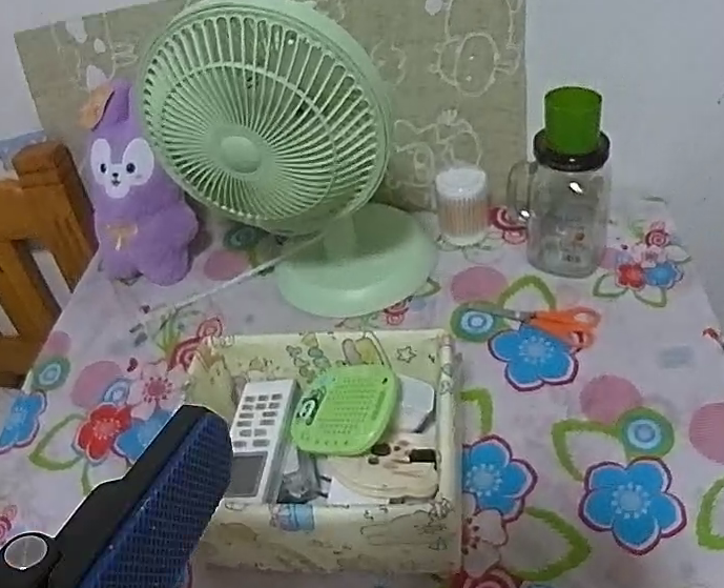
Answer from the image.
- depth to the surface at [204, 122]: 0.468m
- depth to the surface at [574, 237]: 0.589m
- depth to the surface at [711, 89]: 0.621m
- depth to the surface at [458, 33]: 0.618m
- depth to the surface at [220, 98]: 0.447m
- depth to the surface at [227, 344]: 0.500m
